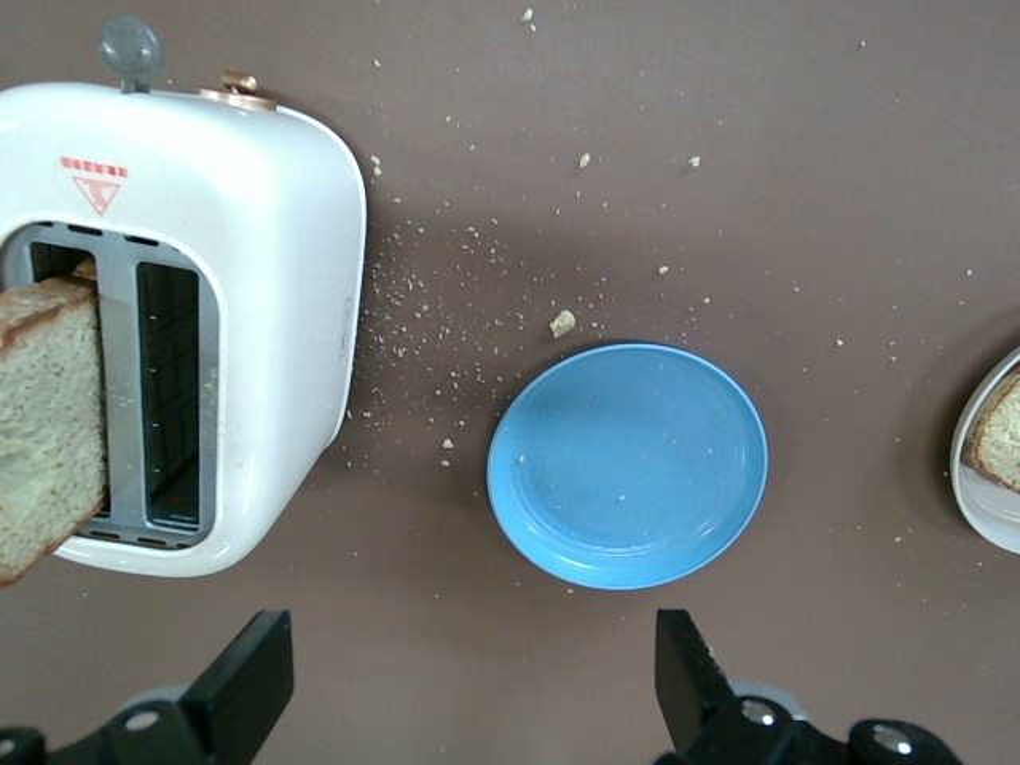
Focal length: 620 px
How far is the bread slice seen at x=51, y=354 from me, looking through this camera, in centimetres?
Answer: Around 23.7 cm.
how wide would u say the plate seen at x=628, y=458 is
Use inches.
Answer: My estimate is 7.7 in.
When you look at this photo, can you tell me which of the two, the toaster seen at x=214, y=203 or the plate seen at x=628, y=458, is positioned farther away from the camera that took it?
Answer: The plate is deeper.
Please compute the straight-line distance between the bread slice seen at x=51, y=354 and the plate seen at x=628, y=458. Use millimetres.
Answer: About 345 mm apart.
